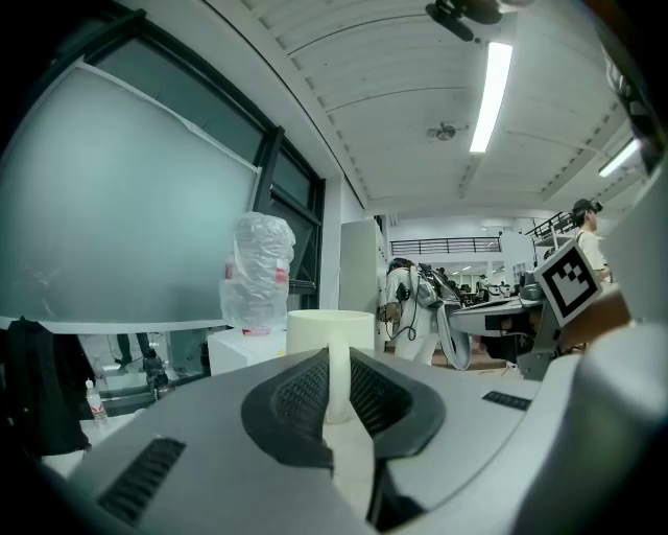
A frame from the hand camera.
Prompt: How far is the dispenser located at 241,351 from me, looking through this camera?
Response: The dispenser located at 241,351 sits about 41.9 cm away.

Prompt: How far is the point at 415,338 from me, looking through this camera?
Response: The point at 415,338 sits about 106.2 cm away.

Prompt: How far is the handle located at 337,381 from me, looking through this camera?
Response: The handle located at 337,381 sits about 9.5 cm away.

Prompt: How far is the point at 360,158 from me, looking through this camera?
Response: The point at 360,158 sits about 205.5 cm away.

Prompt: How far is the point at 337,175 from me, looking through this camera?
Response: The point at 337,175 sits about 203.7 cm away.

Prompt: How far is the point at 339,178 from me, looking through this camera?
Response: The point at 339,178 sits about 203.6 cm away.

